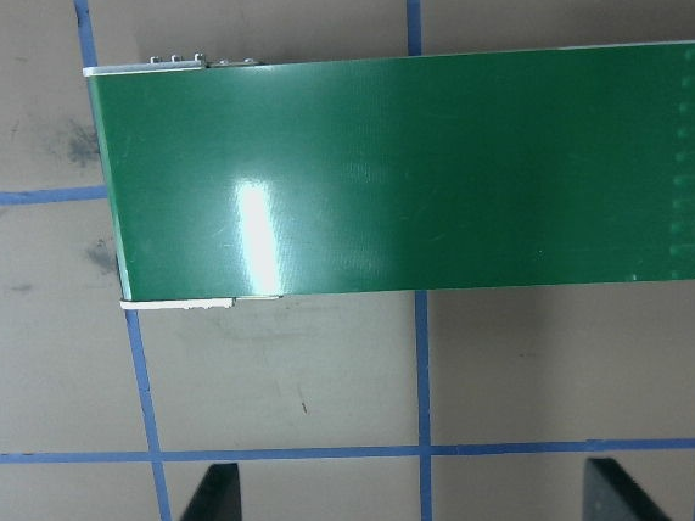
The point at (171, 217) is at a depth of 15.0 in.
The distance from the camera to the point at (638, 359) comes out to 17.7 in.
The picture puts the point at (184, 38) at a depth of 16.5 in.
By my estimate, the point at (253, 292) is 15.2 in from the camera.
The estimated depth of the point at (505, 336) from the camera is 17.9 in.
